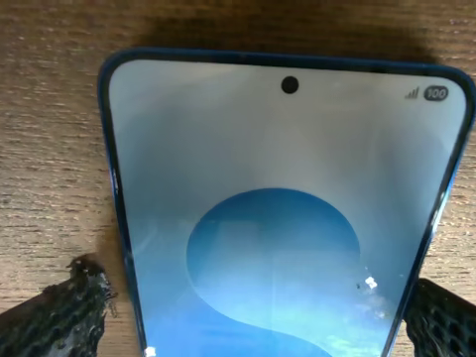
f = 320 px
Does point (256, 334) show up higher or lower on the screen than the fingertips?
lower
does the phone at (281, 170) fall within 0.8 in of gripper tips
no
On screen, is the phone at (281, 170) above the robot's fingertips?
yes
